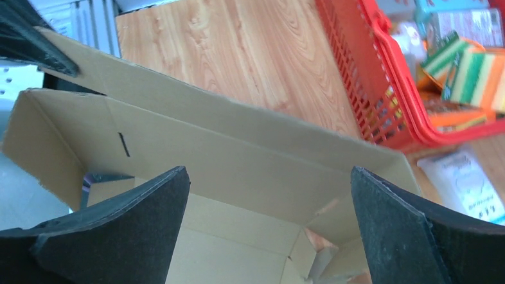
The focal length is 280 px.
Of the two upright gridlines in a rule-of-thirds overlay, which one, left or right, is closer to the red basket @ (394, 123)?
right
If the white packet @ (455, 173) slid sideways at a constant speed, which way, right or left, would get it out of the photo sooner?
right
